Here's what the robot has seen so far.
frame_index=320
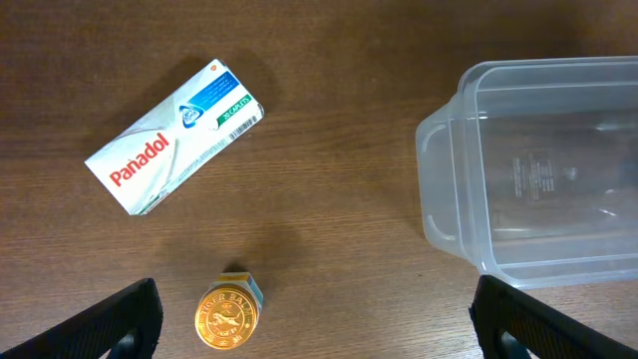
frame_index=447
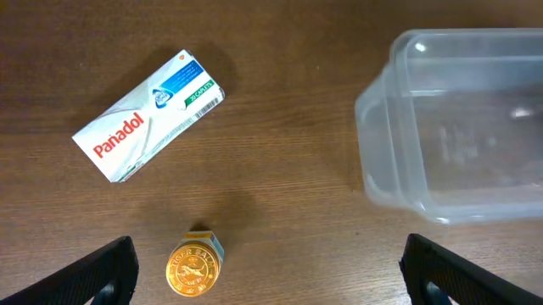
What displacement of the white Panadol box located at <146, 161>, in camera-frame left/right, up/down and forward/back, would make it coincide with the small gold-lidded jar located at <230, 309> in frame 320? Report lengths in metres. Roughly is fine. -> 0.06 m right / 0.10 m down / 0.02 m back
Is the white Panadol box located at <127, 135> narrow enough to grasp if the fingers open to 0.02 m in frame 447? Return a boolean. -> False
